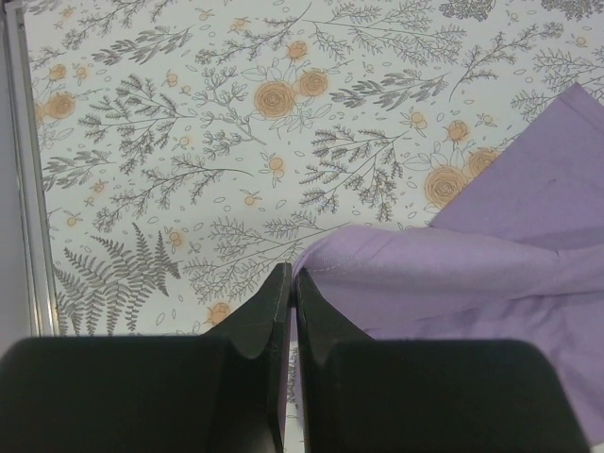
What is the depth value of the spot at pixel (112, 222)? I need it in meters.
Approx. 0.354m
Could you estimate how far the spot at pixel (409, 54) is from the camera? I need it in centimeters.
Approx. 35.4cm
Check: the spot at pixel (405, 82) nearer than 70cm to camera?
Yes
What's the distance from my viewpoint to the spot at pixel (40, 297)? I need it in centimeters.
Approx. 35.6cm
